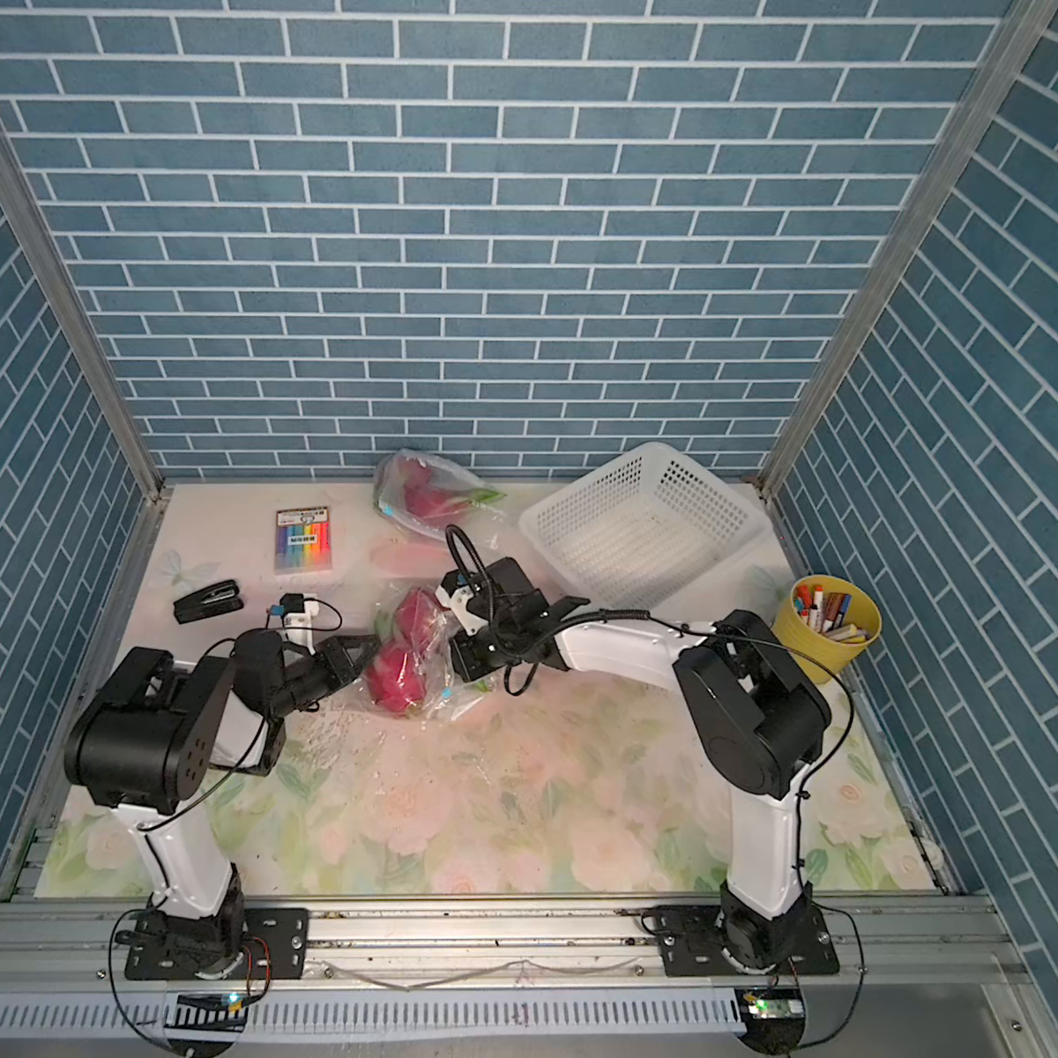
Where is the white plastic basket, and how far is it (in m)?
(644, 524), 1.171 m
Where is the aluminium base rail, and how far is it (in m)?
(399, 981), 0.733 m
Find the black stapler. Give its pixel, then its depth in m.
(220, 598), 1.043 m
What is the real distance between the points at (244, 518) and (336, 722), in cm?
44.8
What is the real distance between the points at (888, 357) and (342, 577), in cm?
89.9
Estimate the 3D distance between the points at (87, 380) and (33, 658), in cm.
44.9
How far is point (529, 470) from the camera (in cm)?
125.6
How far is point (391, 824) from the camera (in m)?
0.842
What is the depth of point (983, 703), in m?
0.790
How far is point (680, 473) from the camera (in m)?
1.142
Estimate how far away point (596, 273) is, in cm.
95.2
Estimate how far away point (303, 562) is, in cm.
110.7
